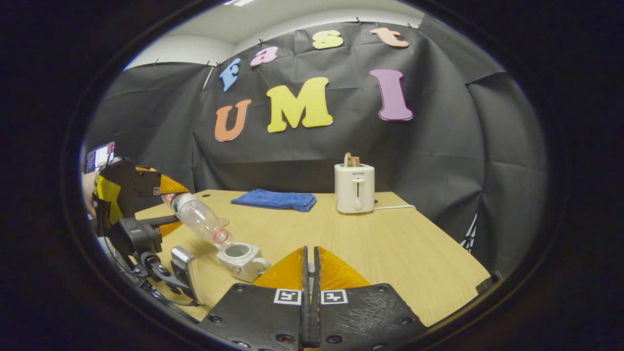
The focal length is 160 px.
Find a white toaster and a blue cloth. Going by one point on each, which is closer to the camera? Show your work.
White toaster: at (354, 178), depth: about 47.6 cm
Blue cloth: at (265, 199), depth: about 66.1 cm
Comparison: 47.6 < 66.1
Closer: white toaster
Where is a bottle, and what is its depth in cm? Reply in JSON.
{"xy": [196, 215], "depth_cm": 20.7}
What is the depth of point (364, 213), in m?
0.50
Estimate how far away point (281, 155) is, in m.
0.82
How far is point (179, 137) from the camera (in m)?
1.04
